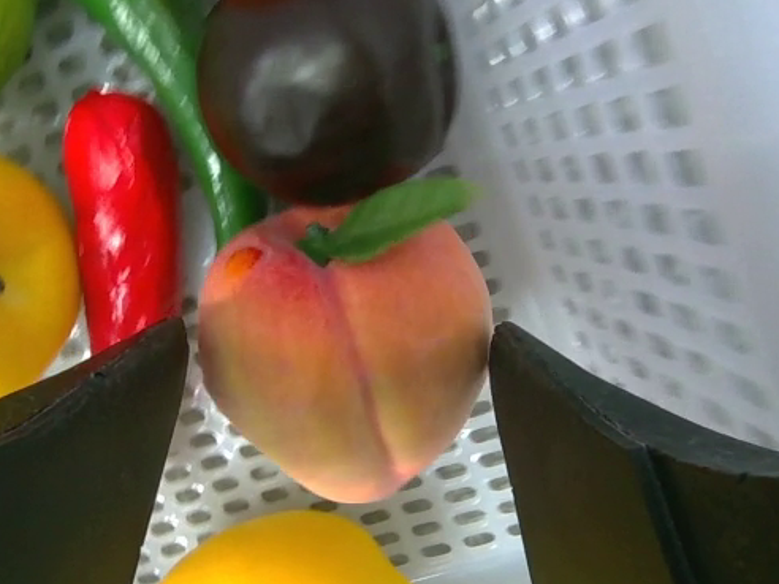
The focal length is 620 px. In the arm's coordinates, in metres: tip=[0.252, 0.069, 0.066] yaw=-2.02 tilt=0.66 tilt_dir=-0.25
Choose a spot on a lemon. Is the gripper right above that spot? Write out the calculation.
Lemon: at (292, 575)
Going straight down, the gripper lands at: (333, 336)
Offset right in the image: about -0.014 m
Offset up in the image: about -0.074 m
Image right, in the arm's axes = (cos(yaw), sin(yaw)) = (cos(-2.02), sin(-2.02)) = (-0.434, -0.901)
Image up, in the arm's axes = (-sin(yaw), cos(yaw)) = (0.901, -0.434)
Move = offset right * image right + offset up * image up = -0.014 * (-0.434, -0.901) + (-0.074) * (0.901, -0.434) = (-0.061, 0.045) m
Goal = tip + move = (0.252, 0.069) + (-0.061, 0.045) = (0.191, 0.114) m
Distance to move = sqrt((-0.061)^2 + 0.045^2) = 0.076 m
Lined up (within 0.02 m)? 0.076 >= 0.02, so no
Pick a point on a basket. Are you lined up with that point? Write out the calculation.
Basket: at (651, 119)
Going straight down, the gripper lands at: (333, 336)
Offset right in the image: about 0.060 m
Offset up in the image: about 0.051 m
Image right, in the arm's axes = (cos(yaw), sin(yaw)) = (cos(-2.02), sin(-2.02)) = (-0.434, -0.901)
Image up, in the arm's axes = (-sin(yaw), cos(yaw)) = (0.901, -0.434)
Move = offset right * image right + offset up * image up = 0.060 * (-0.434, -0.901) + 0.051 * (0.901, -0.434) = (0.020, -0.076) m
Goal = tip + move = (0.252, 0.069) + (0.020, -0.076) = (0.272, -0.007) m
Distance to move = sqrt(0.020^2 + (-0.076)^2) = 0.079 m
Lined up (within 0.02 m)? 0.079 >= 0.02, so no
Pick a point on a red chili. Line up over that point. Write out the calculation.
Red chili: at (119, 160)
Going straight down, the gripper lands at: (333, 336)
Offset right in the image: about -0.064 m
Offset up in the image: about 0.039 m
Image right, in the arm's axes = (cos(yaw), sin(yaw)) = (cos(-2.02), sin(-2.02)) = (-0.434, -0.901)
Image up, in the arm's axes = (-sin(yaw), cos(yaw)) = (0.901, -0.434)
Move = offset right * image right + offset up * image up = -0.064 * (-0.434, -0.901) + 0.039 * (0.901, -0.434) = (0.063, 0.041) m
Goal = tip + move = (0.252, 0.069) + (0.063, 0.041) = (0.315, 0.110) m
Distance to move = sqrt(0.063^2 + 0.041^2) = 0.075 m
Already lined up (within 0.02 m)? 0.075 >= 0.02, so no
